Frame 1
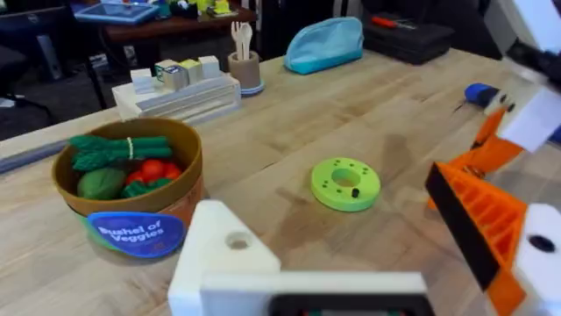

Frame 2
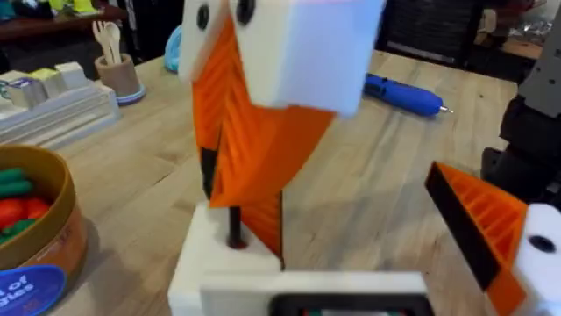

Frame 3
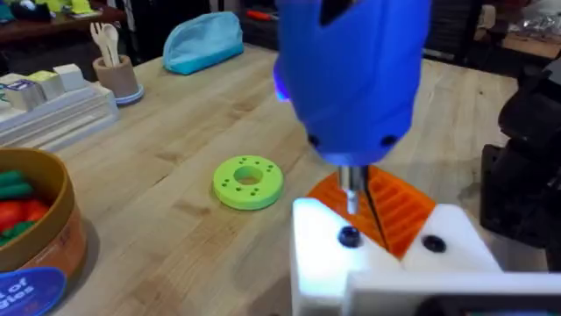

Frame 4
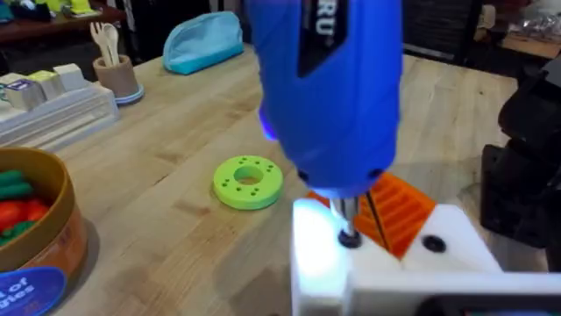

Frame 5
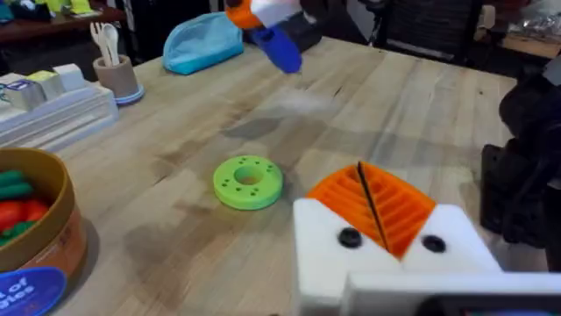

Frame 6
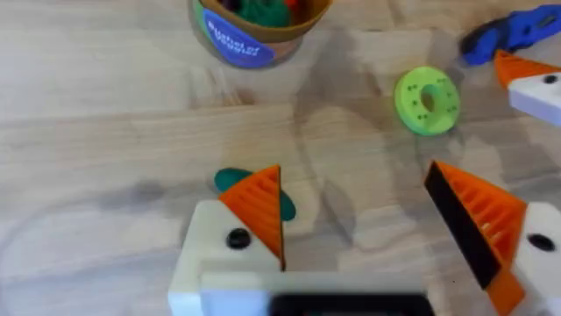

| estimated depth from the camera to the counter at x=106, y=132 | 31 centimetres |
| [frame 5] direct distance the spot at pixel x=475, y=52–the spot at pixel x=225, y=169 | 154 centimetres |
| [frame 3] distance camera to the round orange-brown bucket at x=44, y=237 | 24 centimetres |
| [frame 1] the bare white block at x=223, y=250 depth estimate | 11 centimetres |
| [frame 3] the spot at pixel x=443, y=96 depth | 68 centimetres |
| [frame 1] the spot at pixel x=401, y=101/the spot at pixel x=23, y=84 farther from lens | the spot at pixel x=23, y=84 |
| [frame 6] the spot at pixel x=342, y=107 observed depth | 39 centimetres |
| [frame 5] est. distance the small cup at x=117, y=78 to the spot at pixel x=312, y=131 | 34 centimetres |
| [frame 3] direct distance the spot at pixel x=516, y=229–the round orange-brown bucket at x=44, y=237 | 47 centimetres |
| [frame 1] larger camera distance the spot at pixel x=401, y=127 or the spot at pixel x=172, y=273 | the spot at pixel x=401, y=127 |
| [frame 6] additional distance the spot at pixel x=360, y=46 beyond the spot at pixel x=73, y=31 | 9 centimetres |
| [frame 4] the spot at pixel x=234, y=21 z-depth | 76 centimetres |
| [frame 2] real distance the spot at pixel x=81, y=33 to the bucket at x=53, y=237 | 347 centimetres |
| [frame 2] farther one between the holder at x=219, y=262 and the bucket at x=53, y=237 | the bucket |
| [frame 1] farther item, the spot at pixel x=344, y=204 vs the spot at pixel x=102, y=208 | the spot at pixel x=344, y=204 |
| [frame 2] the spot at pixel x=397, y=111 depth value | 62 centimetres |
